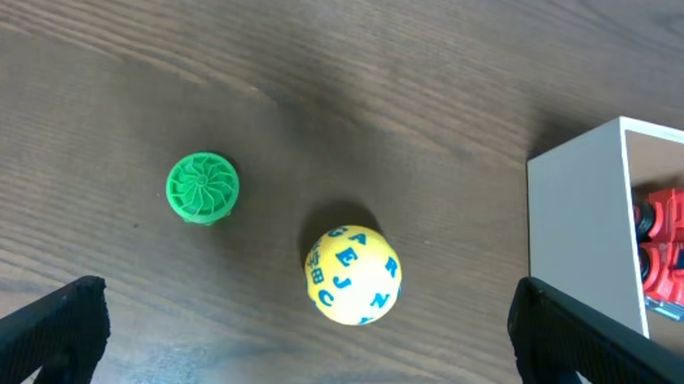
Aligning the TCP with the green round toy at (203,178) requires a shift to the left.
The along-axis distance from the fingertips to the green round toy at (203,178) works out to 19.5 cm.
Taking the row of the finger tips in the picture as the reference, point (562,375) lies below it.
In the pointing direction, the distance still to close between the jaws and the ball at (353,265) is 13.5 cm.
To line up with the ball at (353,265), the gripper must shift right.
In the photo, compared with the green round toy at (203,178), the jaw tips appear lower.
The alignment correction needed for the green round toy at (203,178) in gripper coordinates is 7.2 cm left and 8.0 cm down.
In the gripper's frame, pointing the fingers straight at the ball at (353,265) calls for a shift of 3.2 cm right and 10.8 cm down.
